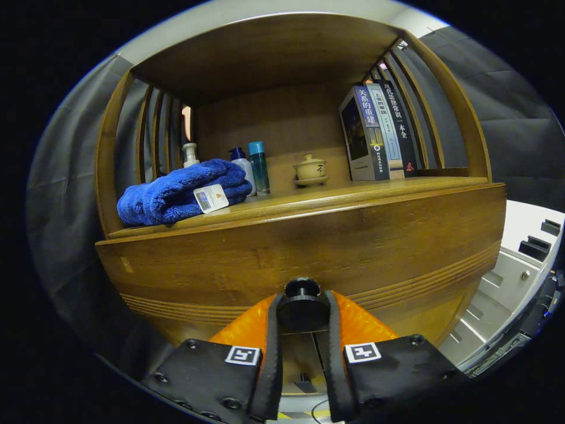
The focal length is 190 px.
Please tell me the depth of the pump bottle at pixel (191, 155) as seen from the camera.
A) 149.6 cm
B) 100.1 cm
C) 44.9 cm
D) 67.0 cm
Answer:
C
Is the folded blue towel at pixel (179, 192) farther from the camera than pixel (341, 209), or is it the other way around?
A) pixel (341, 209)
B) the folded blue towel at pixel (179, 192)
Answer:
B
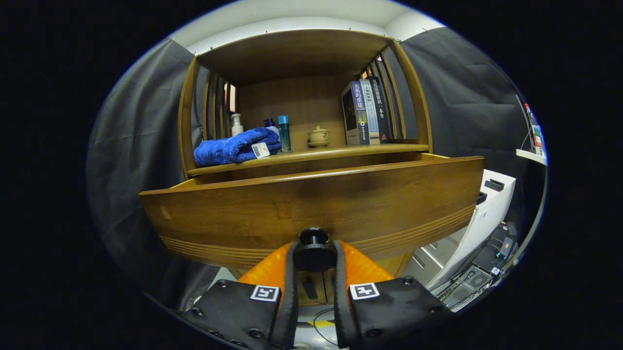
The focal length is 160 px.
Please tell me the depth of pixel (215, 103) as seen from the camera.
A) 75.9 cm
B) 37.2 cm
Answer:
B
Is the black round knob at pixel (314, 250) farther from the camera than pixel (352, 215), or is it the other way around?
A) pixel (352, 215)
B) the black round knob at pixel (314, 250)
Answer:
A
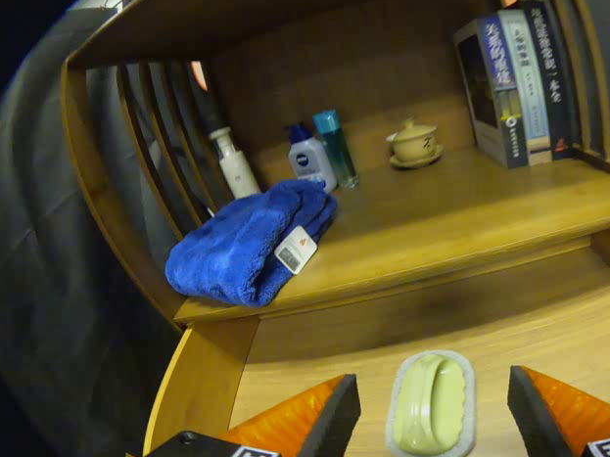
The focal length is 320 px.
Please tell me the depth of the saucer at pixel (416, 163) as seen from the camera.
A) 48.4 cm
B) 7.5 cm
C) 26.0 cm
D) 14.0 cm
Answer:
A
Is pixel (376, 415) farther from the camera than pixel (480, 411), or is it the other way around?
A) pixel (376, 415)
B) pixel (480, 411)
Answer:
A
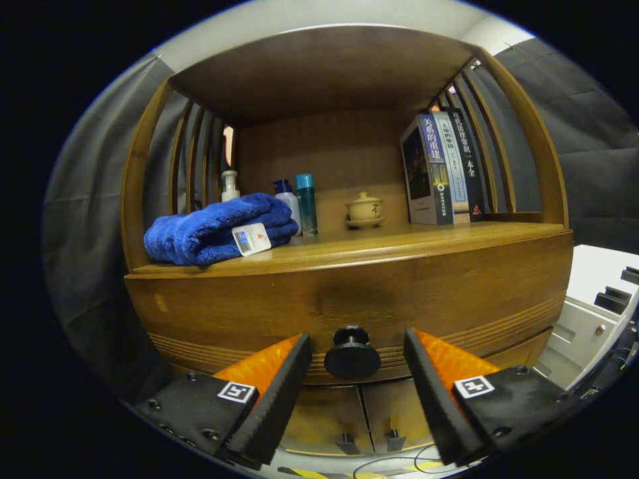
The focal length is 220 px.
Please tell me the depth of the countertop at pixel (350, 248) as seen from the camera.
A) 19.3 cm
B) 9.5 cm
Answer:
A
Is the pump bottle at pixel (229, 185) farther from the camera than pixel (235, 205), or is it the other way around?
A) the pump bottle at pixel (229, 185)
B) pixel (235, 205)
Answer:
A
